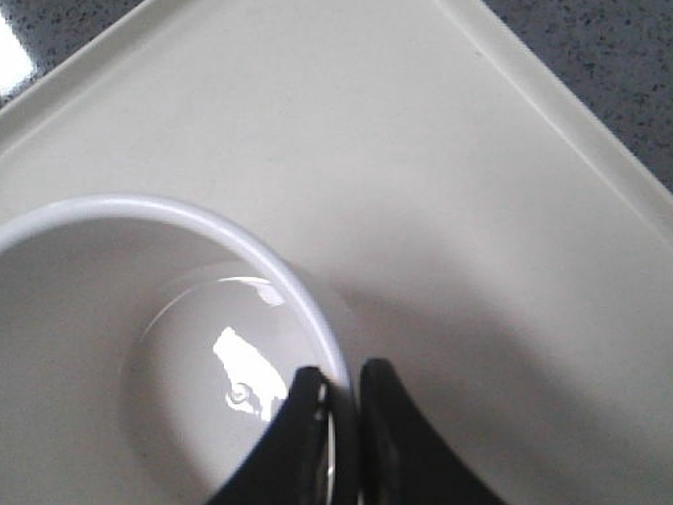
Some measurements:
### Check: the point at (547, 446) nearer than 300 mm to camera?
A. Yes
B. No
A

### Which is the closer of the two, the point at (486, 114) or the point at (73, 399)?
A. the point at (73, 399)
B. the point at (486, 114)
A

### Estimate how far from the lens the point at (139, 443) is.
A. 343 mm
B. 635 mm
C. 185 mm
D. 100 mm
C

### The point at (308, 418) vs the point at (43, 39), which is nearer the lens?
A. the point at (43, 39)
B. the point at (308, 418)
B

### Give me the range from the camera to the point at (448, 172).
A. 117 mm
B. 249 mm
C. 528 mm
B

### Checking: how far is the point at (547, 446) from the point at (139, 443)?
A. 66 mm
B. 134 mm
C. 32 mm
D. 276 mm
B

